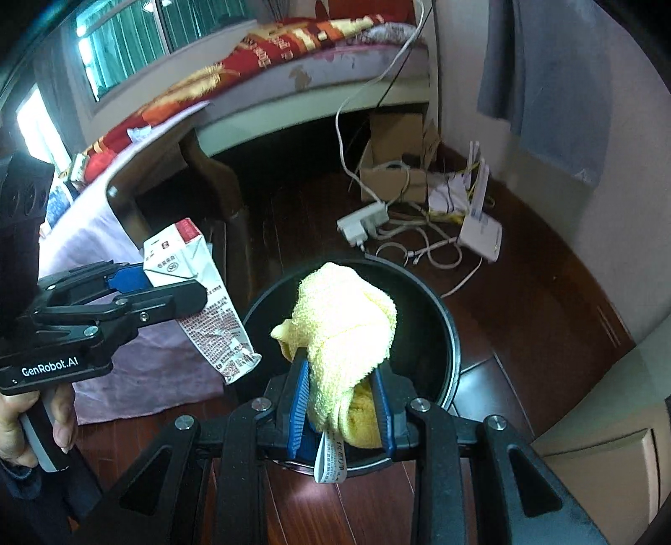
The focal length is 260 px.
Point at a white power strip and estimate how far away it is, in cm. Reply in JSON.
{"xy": [363, 222], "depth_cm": 64.0}
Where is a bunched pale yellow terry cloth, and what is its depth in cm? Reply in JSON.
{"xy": [340, 323], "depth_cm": 10.8}
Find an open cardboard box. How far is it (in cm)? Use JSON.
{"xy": [394, 173], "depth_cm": 66.5}
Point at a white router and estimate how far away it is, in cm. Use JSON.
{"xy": [480, 231], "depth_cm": 56.6}
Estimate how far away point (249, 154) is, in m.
0.775
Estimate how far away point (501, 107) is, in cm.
34.3
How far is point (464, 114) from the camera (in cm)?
62.2
